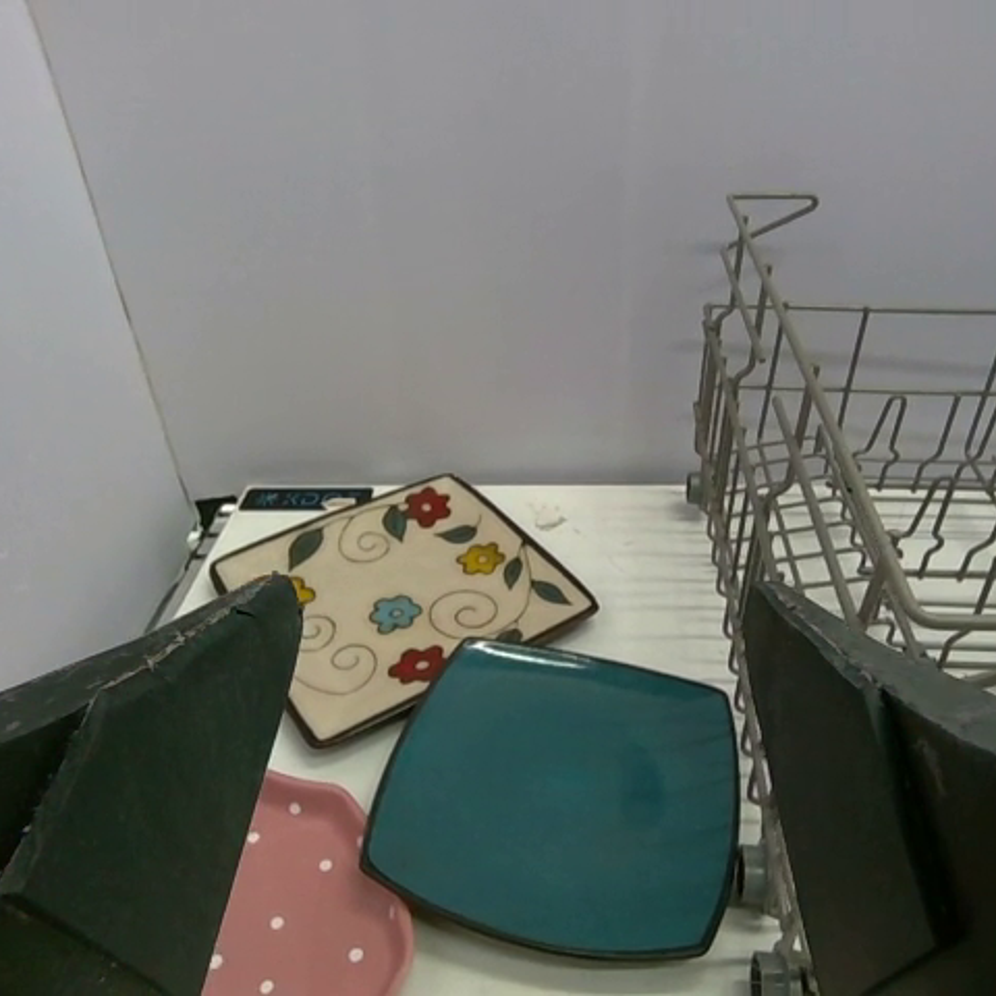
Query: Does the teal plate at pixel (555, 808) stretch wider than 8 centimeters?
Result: Yes.
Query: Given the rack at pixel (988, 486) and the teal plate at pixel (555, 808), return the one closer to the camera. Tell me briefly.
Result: That's the teal plate.
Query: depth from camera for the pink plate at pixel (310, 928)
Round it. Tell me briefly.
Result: Roughly 39 centimeters.
